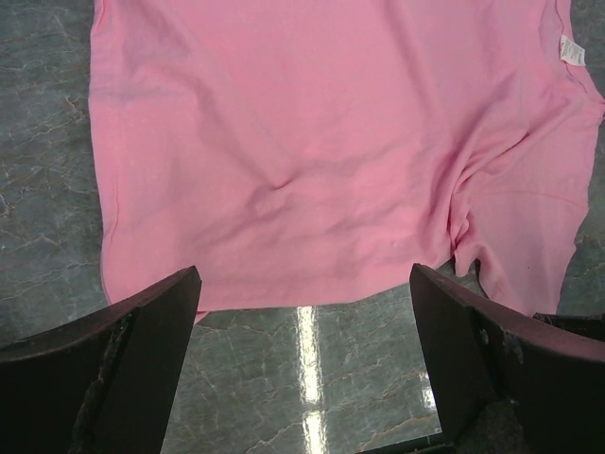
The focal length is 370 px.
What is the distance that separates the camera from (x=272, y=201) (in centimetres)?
32.5

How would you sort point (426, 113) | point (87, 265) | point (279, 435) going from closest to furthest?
point (87, 265) → point (279, 435) → point (426, 113)

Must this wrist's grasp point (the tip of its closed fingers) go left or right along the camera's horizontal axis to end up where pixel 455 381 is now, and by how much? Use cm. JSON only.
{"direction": "right", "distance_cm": 4.4}

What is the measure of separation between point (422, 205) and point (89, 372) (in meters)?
0.343

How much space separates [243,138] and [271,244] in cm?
9.7

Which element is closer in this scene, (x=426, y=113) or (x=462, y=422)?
(x=462, y=422)

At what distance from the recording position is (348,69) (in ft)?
1.211

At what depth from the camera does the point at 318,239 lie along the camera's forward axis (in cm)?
33.5

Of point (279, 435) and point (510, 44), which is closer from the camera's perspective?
point (279, 435)

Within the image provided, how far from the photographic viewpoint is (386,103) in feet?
1.240

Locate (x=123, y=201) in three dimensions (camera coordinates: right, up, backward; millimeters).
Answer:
(-147, 21, -293)

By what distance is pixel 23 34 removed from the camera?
0.934ft

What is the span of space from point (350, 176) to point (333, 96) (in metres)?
0.081

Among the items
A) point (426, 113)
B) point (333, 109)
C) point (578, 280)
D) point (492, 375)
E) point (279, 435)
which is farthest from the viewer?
point (578, 280)

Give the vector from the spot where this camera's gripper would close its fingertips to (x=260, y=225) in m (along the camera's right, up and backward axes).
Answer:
(-0.039, 0.021, -0.171)

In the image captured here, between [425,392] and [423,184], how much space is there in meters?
0.206

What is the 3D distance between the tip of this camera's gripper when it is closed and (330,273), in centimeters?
18.9

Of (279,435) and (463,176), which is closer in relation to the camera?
(279,435)

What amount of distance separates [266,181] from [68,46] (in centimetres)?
19.0

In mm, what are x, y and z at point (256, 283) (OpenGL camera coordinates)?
(-43, -46, -314)

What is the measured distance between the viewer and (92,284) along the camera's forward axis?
0.282 meters

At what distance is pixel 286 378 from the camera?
321 mm

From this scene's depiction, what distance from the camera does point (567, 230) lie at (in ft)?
1.435

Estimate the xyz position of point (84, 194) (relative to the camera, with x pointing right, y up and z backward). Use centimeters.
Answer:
(-17.4, 2.7, -28.7)

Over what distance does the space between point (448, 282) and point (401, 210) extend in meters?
0.251

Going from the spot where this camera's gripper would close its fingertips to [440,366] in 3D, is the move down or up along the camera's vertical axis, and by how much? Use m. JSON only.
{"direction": "down", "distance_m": 0.025}

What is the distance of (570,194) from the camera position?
17.60 inches
